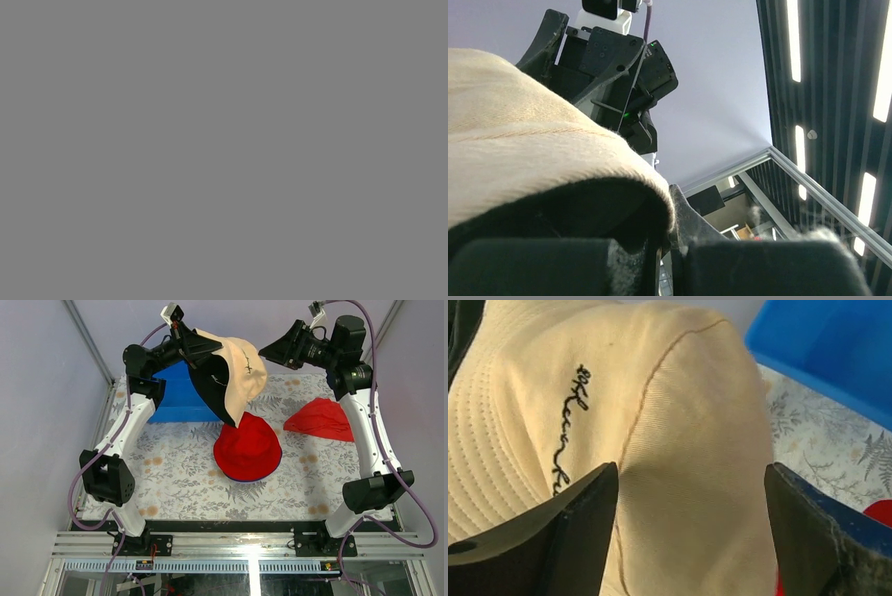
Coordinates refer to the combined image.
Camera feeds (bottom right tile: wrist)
Input: In this image, how far are the gripper's fingertips from the crown at (649, 457) in centimetres?
Output: 1.8 cm in a straight line.
